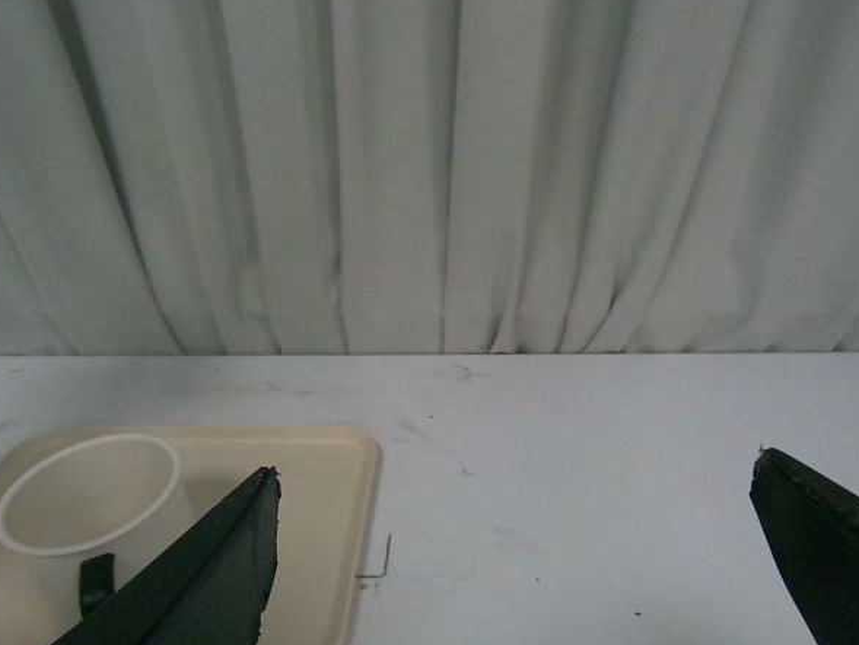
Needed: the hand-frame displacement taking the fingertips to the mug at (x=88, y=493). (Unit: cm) left by 22.7 / down by 18.8 / forward by 18.1
